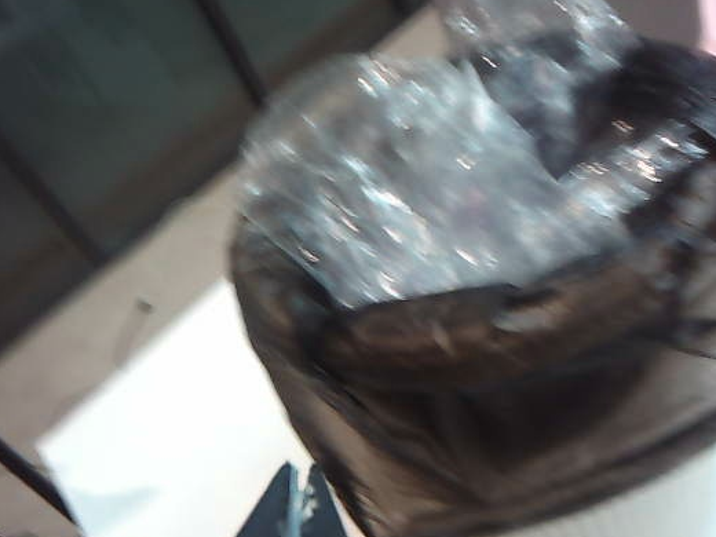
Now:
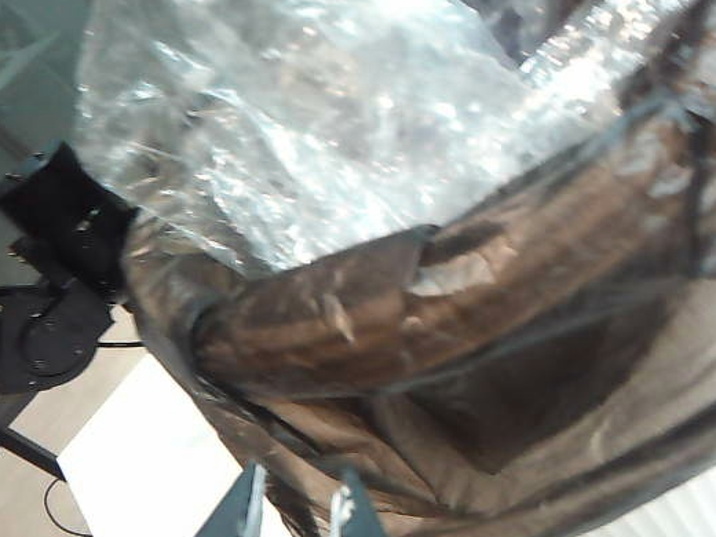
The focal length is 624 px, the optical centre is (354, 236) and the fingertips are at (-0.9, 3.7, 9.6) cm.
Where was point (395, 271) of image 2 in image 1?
[485, 312]
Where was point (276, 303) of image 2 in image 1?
[393, 321]
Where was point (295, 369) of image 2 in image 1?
[400, 368]
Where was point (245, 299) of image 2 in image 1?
[368, 315]
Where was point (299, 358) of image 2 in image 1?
[405, 361]
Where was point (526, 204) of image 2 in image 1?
[578, 282]
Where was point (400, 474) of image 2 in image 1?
[441, 461]
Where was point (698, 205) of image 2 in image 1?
[681, 299]
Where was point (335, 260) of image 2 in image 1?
[439, 298]
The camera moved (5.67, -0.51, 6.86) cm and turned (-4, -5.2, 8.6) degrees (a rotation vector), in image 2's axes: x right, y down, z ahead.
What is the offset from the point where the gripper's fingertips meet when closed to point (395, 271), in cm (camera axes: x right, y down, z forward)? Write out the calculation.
Same point in image 1: (485, 312)
Lens distortion: small
Without the rotation = (485, 312) rotated by (4, 5.2, -8.6) degrees = (551, 244)
Parallax in x = 551 - 395 = 156 px
Pixels from centre = 551 - 354 = 197 px
Depth = (focal length * move right - pixels from centre * move ahead) / parallax = (624 * 5.67 - 197 * 6.86) / 156 = (3538.08 - 1351.42) / 156 = 2186.66 / 156 = 14.0 cm
Right of the camera = (x - centre x) * depth / focal length = (395 - 354) * 14.0 / 624 = 0.9 cm
Down from the camera = (y - centre y) * depth / focal length = (271 - 236) * 14.0 / 624 = 0.8 cm
Offset = (right, down, depth) - fingertips = (0.9, 0.8, 14.0) - (-0.9, 3.7, 9.6) = (1.8, -2.9, 4.4) cm
If I closed now, would that point be between the fingertips? no
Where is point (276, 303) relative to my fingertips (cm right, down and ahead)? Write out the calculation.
Same point in image 1: (393, 321)
Lens distortion: small
Without the rotation = (393, 321) rotated by (4, 5.2, -8.6) degrees = (459, 267)
Parallax in x = 459 - 276 = 183 px
Pixels from centre = 459 - 354 = 105 px
Depth = (focal length * move right - pixels from centre * move ahead) / parallax = (624 * 5.67 - 105 * 6.86) / 183 = (3538.08 - 720.3) / 183 = 2817.78 / 183 = 15.4 cm
Right of the camera = (x - centre x) * depth / focal length = (276 - 354) * 15.4 / 624 = -1.9 cm
Down from the camera = (y - centre y) * depth / focal length = (303 - 236) * 15.4 / 624 = 1.7 cm
Offset = (right, down, depth) - fingertips = (-1.9, 1.7, 15.4) - (-0.9, 3.7, 9.6) = (-1.0, -2.0, 5.8) cm
If I closed now, would that point be between the fingertips? no
